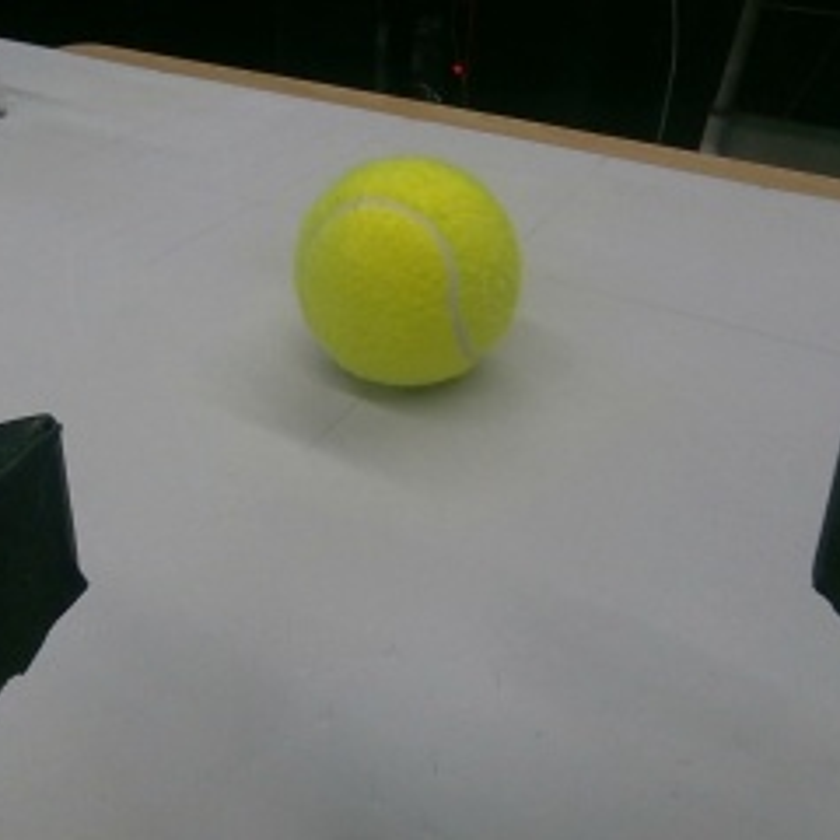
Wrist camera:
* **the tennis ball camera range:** 7.7 inches
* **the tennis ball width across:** 2.5 inches
